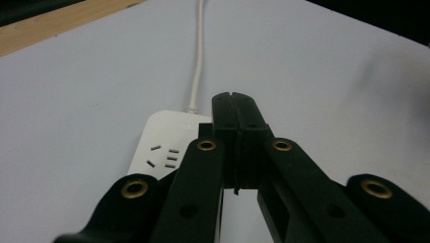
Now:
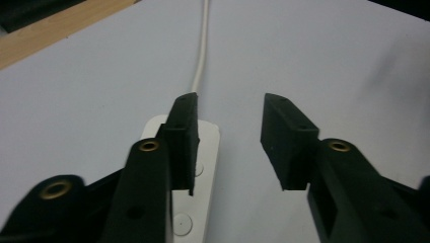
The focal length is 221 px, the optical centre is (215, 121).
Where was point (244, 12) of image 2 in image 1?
[237, 20]
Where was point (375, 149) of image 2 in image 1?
[370, 146]
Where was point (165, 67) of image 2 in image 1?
[161, 67]
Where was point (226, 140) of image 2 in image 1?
hidden
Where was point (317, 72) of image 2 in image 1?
[310, 76]
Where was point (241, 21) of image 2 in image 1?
[234, 28]
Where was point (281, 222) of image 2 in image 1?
hidden
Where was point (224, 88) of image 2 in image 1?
[221, 89]
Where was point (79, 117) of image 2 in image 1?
[69, 115]
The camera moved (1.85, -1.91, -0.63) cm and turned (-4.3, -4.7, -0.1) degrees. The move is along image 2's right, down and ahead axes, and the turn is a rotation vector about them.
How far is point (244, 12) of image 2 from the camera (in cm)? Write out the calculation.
Match in image 1: (237, 20)
Lens distortion: small
With the camera's turn undone = (237, 20) rotated by (4.3, 4.7, 0.1) degrees = (257, -2)
Parallax in y = -2 - 12 = -14 px
Pixels from centre = -2 - 121 = -123 px
Depth = (focal length × move down - pixels from centre × move ahead) / parallax = (221 × (-1.91) - (-123) × (-0.63)) / (-14) = (-422.11 - 77.49) / (-14) = -499.6 / (-14) = 35.7 cm
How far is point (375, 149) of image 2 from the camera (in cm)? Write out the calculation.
Match in image 1: (370, 146)
Lens distortion: small
With the camera's turn undone = (370, 146) rotated by (4.3, 4.7, 0.1) degrees = (398, 131)
Parallax in x = 398 - 375 = 23 px
Pixels from centre = 398 - 215 = 183 px
Depth = (focal length × move right - pixels from centre × move ahead) / parallax = (221 × 1.85 - 183 × (-0.63)) / 23 = (408.85 - (-115.29)) / 23 = 524.14 / 23 = 22.8 cm
